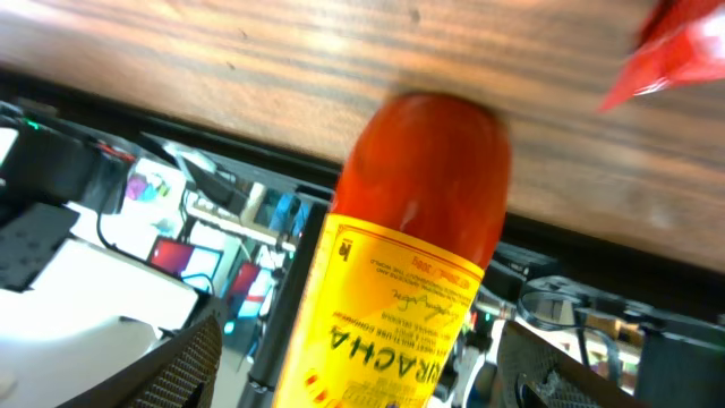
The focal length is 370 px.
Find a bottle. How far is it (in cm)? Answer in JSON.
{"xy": [411, 232], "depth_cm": 11.3}
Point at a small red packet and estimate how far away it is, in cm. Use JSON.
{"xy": [677, 57], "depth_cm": 5.8}
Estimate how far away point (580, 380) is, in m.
0.063
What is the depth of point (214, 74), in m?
0.171
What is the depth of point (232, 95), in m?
0.190
